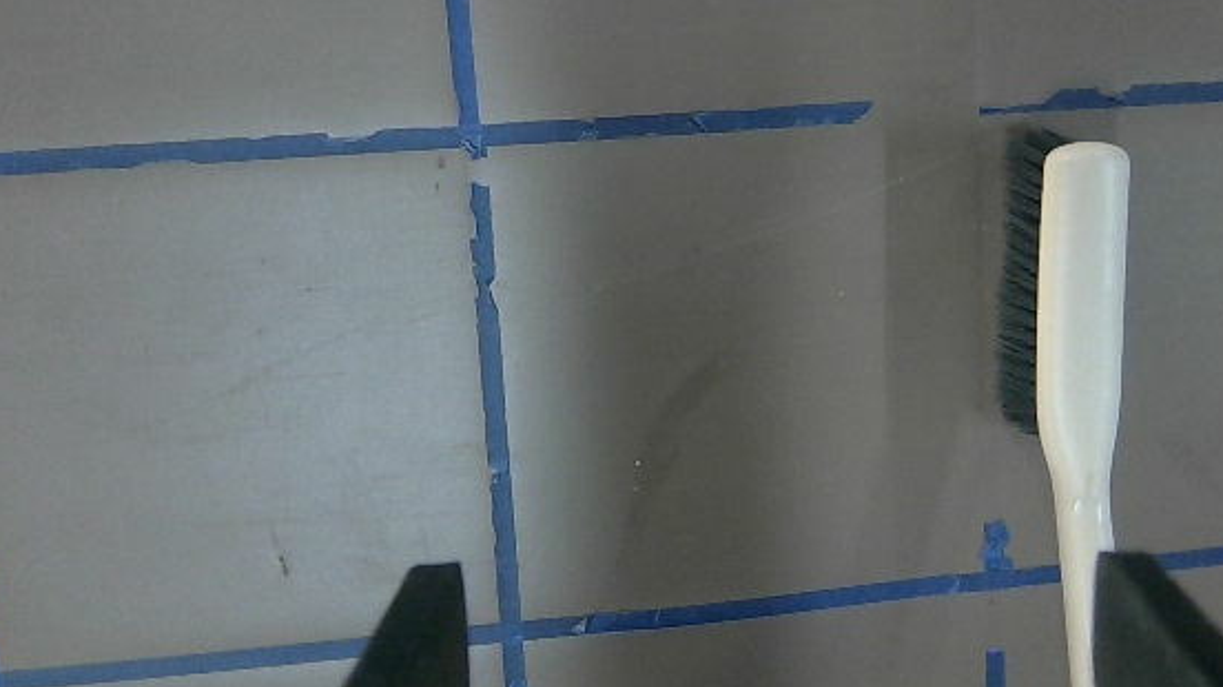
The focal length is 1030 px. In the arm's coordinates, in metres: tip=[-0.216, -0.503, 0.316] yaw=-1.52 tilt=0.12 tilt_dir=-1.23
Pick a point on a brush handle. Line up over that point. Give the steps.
Brush handle: at (1088, 173)
Going straight down, the gripper lands at: (648, 285)
Error right in the image ≈ 0.190 m
Error up in the image ≈ 0.049 m
Image right, in the arm's axes = (cos(yaw), sin(yaw)) = (cos(-1.52), sin(-1.52)) = (0.051, -0.999)
Image up, in the arm's axes = (-sin(yaw), cos(yaw)) = (0.999, 0.051)
Move = error right × image right + error up × image up = 0.190 × (0.051, -0.999) + 0.049 × (0.999, 0.051) = (0.059, -0.187) m
Goal = tip + move = (-0.216, -0.503) + (0.059, -0.187) = (-0.157, -0.690) m
Distance to move = √(0.059² + (-0.187)²) = 0.196 m
Lined up before moving (within 0.02 m)? 0.196 ≥ 0.02, so no
